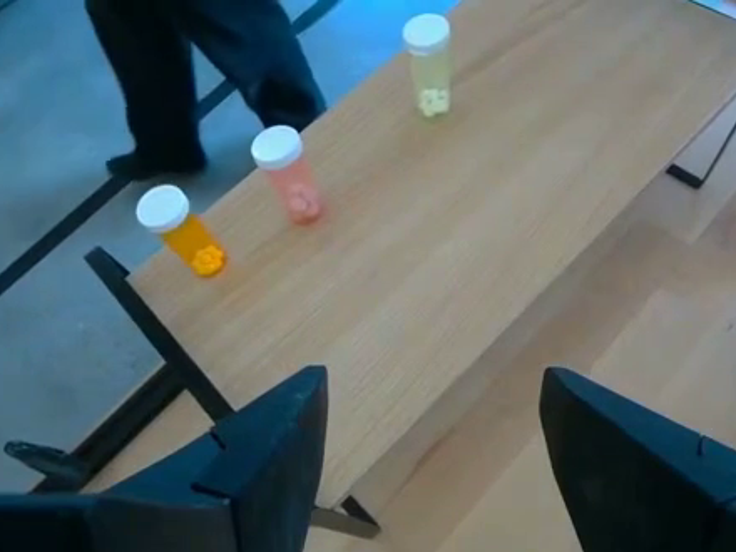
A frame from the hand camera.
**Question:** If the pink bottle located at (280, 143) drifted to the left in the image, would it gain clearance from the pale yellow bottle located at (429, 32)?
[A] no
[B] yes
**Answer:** B

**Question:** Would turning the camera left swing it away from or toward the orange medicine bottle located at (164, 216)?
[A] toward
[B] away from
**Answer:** A

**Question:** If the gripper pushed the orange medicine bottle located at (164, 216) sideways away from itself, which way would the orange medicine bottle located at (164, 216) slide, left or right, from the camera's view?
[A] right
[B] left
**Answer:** B

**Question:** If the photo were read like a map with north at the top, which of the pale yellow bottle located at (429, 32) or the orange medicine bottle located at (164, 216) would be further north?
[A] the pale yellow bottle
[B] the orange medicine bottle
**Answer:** A

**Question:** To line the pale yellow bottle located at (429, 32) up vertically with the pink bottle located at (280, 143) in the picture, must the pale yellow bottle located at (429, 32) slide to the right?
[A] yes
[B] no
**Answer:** B

